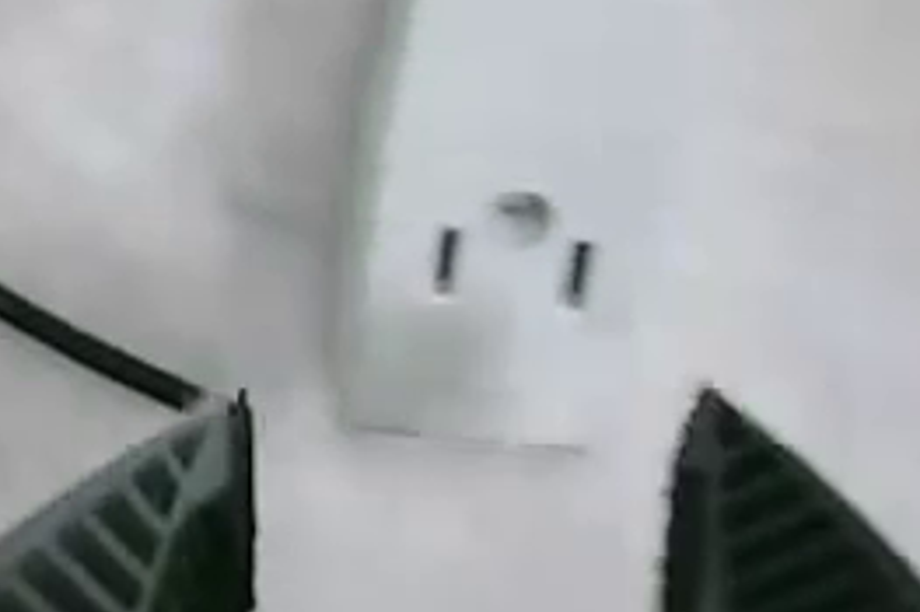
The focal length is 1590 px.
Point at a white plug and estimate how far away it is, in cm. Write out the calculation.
Location: (526, 120)
Endpoints: (370, 116), (668, 179)
Size in the image = √((668 - 370)² + (179 - 116)²) = 305 px
Physical size ≈ 2.8 cm
Depth = focal length · physical size / size in the image = 1590 · 2.8 / 305 = 14.6 cm
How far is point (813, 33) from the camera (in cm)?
14.0
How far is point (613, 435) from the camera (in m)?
0.158
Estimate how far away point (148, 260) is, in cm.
15.2
